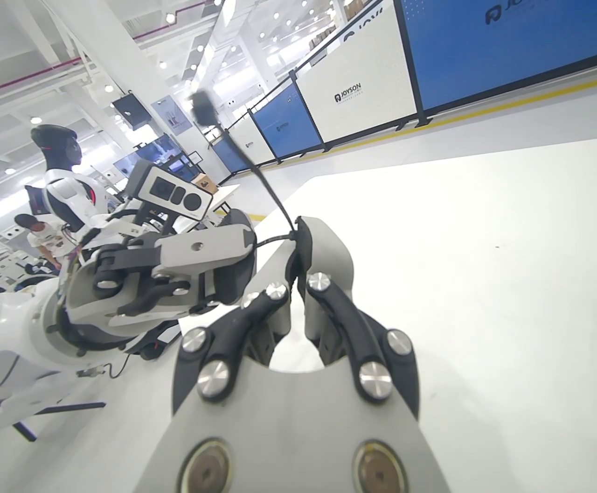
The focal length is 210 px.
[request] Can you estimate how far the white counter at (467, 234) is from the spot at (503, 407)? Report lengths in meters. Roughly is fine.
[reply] 0.2 m
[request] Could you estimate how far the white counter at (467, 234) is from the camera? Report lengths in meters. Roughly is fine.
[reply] 0.3 m
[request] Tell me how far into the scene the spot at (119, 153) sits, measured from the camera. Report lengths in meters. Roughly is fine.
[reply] 4.0 m
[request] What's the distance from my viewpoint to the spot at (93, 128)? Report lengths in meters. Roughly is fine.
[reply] 4.0 m
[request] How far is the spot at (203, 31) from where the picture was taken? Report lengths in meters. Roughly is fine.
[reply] 4.2 m
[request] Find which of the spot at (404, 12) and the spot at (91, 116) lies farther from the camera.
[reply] The spot at (91, 116)
